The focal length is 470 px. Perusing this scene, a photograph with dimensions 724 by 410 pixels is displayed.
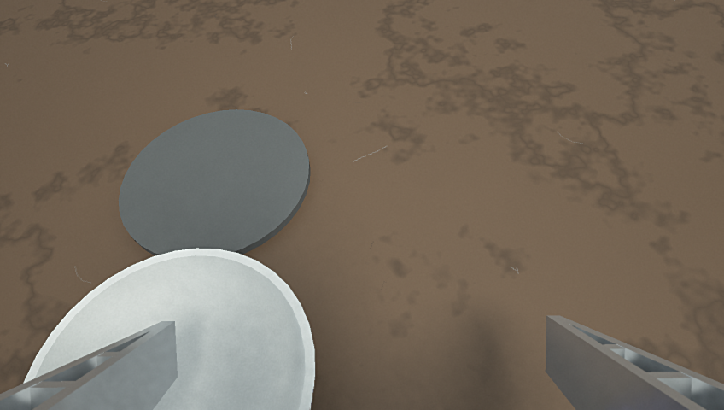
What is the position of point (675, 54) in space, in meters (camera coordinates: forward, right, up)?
(0.251, 0.168, 0.081)

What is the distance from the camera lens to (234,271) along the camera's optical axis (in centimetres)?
17.0

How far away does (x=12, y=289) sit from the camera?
197mm

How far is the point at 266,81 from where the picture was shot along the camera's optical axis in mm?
263

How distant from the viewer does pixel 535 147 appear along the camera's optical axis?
22.1 centimetres

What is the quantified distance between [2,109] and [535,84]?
0.295 m

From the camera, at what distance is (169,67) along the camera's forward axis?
277 mm

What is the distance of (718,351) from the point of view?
16.2 cm

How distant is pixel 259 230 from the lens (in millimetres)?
200

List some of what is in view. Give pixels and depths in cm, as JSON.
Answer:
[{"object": "coaster", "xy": [215, 184], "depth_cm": 21.7}, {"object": "bowl", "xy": [216, 329], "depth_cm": 17.5}]

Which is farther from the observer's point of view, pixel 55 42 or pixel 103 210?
pixel 55 42

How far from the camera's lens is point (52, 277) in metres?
0.199

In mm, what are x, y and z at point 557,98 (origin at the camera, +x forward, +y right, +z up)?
(238, 99, 54)

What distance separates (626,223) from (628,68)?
0.331 ft

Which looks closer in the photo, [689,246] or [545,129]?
[689,246]

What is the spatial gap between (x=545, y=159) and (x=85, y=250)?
0.210 metres

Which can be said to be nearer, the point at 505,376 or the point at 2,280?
the point at 505,376

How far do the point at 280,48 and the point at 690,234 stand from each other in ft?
0.748
